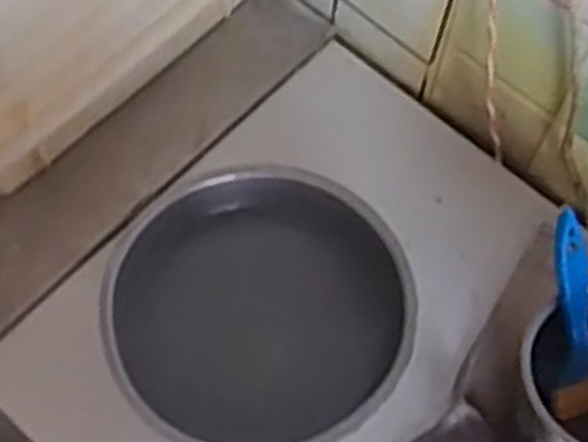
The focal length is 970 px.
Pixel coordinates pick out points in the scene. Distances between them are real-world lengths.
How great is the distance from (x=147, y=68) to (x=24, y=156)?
0.122 m

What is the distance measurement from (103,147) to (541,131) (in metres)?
0.343

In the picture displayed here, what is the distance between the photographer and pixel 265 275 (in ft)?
2.232

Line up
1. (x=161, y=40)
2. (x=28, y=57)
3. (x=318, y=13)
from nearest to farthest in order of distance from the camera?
(x=28, y=57)
(x=161, y=40)
(x=318, y=13)

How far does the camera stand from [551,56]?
2.227 feet

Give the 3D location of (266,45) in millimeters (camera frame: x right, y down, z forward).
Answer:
(-23, -150, 830)

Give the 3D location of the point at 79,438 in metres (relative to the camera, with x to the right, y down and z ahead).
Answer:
(-0.155, 0.157, 0.696)

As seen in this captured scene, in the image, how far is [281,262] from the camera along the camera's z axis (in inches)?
26.80

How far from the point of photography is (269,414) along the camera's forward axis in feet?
2.185

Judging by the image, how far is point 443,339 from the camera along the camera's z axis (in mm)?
720

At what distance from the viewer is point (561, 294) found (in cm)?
63.4

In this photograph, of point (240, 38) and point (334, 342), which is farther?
point (240, 38)

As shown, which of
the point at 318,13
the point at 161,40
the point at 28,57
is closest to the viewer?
the point at 28,57

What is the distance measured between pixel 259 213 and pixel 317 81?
0.603 ft

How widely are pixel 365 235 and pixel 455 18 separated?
7.15 inches

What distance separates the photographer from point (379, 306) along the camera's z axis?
26.29 inches

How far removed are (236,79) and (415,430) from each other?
32.5 centimetres

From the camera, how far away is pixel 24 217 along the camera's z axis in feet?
2.467

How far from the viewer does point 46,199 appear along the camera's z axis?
0.760 meters

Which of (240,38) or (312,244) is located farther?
(240,38)

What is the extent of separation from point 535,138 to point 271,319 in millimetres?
255

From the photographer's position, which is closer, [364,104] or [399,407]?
[399,407]

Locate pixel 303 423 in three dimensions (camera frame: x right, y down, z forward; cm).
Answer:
(0.6, 13.8, 66.2)
